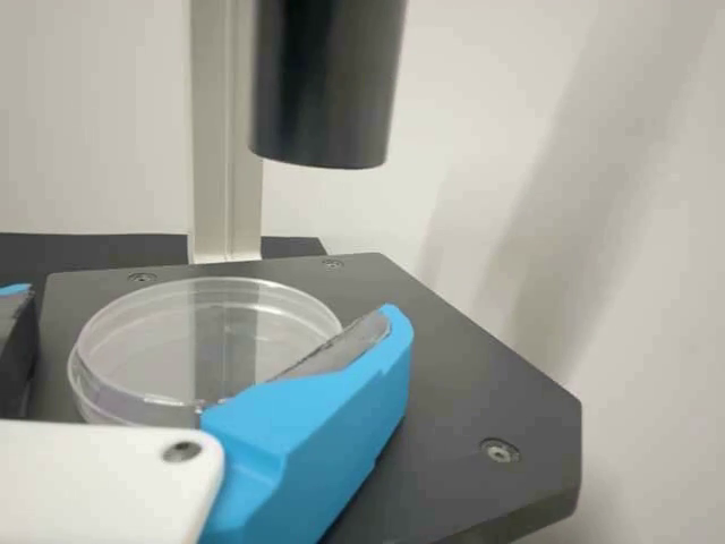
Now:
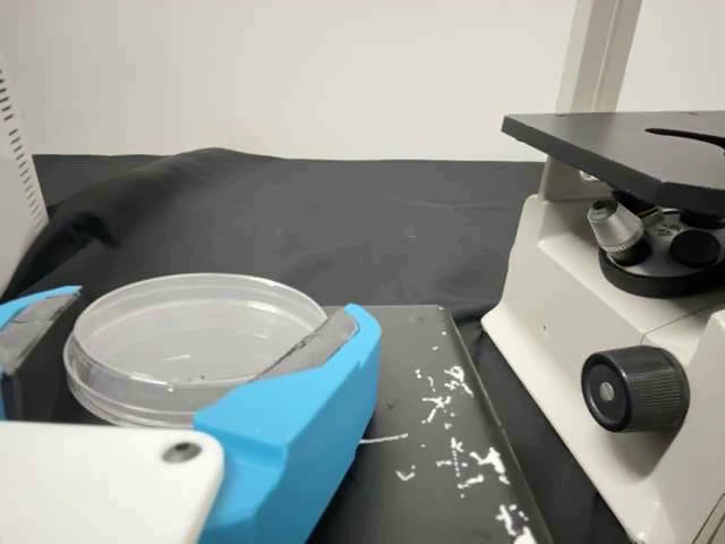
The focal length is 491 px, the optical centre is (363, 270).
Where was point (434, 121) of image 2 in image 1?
[150, 142]
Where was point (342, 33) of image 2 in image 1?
out of view
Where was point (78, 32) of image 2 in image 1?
out of view
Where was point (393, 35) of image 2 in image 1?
[73, 35]
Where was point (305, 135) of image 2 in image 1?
out of view
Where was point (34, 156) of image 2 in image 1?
out of view
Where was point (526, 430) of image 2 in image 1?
out of view
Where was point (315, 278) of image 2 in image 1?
out of view
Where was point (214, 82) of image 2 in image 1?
out of view
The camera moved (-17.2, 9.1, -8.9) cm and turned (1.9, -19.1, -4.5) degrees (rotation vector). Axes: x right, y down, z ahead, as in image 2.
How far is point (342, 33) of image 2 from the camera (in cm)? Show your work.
Match in image 1: out of view, so can't triangulate
Depth by eye: about 84.2 cm
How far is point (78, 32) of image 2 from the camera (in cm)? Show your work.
Match in image 1: out of view, so can't triangulate
Depth by eye: about 85.9 cm
